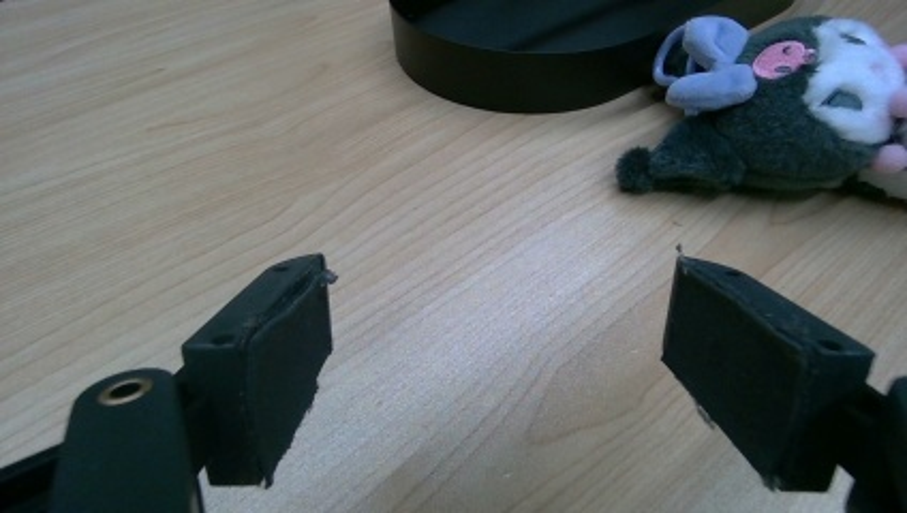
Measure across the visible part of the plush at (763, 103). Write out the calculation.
True span ≈ 6.2 cm
Edges: (761, 188), (765, 29)
Span in pixels = √((765 − 761)² + (188 − 29)²) = 159 px
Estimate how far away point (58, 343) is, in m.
0.152
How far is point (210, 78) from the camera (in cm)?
25.7
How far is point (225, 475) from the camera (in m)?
0.069
